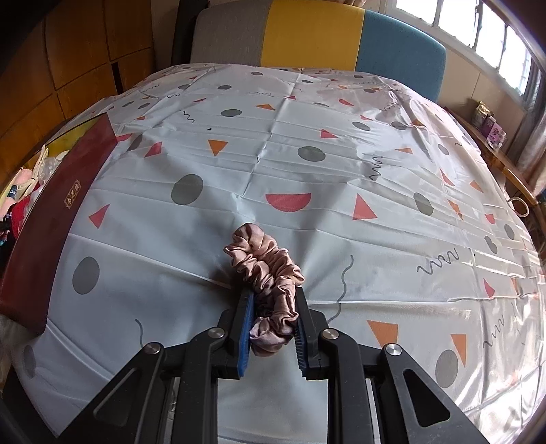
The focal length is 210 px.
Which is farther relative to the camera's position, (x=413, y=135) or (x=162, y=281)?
(x=413, y=135)

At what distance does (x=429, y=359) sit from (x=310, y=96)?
1.502 feet

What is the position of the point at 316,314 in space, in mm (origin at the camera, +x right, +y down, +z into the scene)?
(22, 37, 96)

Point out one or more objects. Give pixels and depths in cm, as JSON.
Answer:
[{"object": "pink satin scrunchie", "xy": [270, 273], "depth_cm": 11.7}]

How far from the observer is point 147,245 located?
137mm

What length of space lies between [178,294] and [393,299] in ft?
0.48

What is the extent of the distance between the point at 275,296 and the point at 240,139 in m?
0.19

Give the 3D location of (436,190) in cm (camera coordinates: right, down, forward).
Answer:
(21.6, -6.4, 20.7)

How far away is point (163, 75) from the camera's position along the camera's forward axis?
1.704ft

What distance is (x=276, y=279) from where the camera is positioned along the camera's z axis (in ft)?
0.37

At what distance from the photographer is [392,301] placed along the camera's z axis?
0.418ft

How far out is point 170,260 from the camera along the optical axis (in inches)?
5.22

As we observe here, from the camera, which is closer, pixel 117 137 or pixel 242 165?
pixel 242 165

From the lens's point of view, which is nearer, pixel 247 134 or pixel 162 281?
pixel 162 281

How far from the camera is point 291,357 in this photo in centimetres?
10.6

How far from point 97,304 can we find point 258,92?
1.394 feet

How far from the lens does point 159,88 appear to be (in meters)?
0.37

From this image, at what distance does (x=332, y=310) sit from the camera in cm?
12.3
